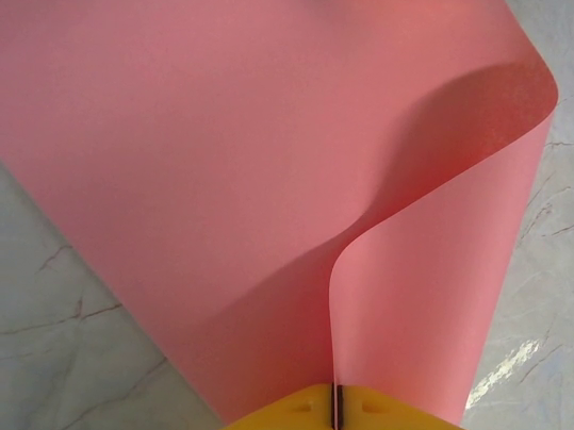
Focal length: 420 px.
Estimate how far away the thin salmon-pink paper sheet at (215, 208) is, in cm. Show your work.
Real span: about 10.5 cm
Endpoints: (42, 208), (523, 208)
Apparent span = 523 - 42 = 481 px
Distance from the camera = focal length * real span / apparent span = 420 * 10.5 / 481 = 9.2 cm
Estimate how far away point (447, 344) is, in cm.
10.3
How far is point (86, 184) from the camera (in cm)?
7.0
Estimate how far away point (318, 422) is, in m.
0.073
